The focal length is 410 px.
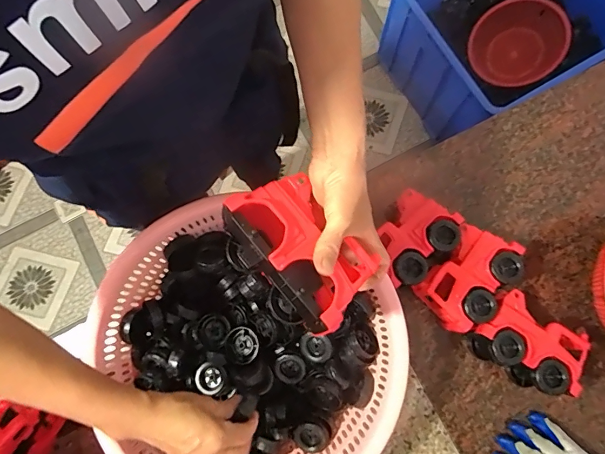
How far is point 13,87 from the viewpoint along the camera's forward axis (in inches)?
7.89

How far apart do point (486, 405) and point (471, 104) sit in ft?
2.51

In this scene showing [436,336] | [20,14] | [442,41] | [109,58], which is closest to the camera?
[20,14]

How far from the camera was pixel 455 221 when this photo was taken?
0.60m

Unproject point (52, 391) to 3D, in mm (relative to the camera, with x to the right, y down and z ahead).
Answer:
(-216, 142, 352)

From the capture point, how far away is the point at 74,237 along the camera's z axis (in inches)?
50.79

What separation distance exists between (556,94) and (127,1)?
0.76 metres

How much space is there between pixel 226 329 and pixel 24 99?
42.0 centimetres

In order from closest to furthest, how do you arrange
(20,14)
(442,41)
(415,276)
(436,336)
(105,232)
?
(20,14)
(415,276)
(436,336)
(442,41)
(105,232)

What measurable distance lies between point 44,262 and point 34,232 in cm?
11.0

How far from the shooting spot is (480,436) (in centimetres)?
62.9

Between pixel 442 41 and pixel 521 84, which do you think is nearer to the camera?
pixel 442 41

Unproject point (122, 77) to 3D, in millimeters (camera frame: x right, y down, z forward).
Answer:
(-104, -87, 236)

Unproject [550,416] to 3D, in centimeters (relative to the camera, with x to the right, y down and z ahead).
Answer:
(37.8, 28.9, 63.4)

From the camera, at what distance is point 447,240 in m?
0.59

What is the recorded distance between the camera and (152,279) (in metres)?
0.58

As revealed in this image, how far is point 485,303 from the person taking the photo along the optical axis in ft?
1.91

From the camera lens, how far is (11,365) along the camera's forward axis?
33.6 centimetres

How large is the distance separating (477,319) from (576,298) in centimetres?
21.6

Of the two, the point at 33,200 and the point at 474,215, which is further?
the point at 33,200

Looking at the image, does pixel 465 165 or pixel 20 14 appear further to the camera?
pixel 465 165

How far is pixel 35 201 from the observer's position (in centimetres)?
132.2

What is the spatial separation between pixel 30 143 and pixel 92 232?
1.16 m
